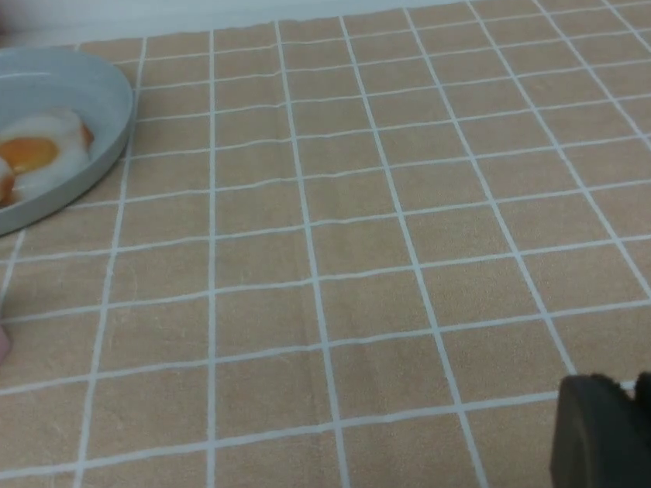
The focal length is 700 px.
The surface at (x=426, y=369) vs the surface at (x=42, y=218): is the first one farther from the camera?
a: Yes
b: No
b
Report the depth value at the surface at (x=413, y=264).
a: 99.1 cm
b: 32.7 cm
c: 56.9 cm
b
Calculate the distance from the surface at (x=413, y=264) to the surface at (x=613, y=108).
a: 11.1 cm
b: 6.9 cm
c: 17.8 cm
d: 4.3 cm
c
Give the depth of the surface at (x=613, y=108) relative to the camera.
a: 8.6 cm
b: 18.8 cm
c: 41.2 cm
c
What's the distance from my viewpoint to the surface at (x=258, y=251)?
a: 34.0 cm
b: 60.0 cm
a
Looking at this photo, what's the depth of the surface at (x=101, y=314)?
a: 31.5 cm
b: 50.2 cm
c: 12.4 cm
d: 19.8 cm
a
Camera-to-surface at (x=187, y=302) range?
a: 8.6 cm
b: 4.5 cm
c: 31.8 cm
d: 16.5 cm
c
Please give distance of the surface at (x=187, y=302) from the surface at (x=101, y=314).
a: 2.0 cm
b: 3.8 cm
b
